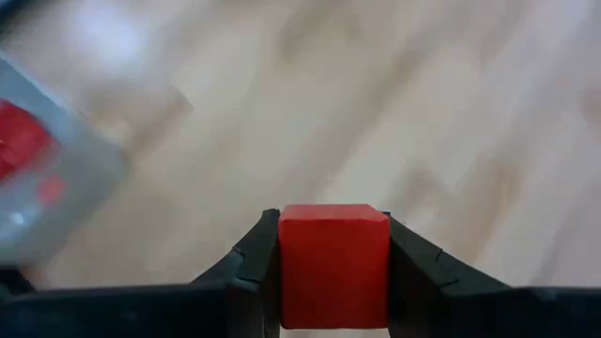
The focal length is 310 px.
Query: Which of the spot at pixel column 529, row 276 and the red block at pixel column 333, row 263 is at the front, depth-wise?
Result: the red block at pixel column 333, row 263
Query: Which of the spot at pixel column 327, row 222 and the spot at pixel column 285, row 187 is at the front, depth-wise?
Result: the spot at pixel column 327, row 222
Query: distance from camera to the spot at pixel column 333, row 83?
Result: 28.7 cm
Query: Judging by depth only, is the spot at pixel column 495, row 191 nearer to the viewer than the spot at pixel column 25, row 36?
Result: yes
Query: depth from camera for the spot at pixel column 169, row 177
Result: 26.6 cm
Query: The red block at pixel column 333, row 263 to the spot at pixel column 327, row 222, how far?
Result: 1.1 cm
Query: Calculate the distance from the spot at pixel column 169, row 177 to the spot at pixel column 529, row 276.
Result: 31.1 cm
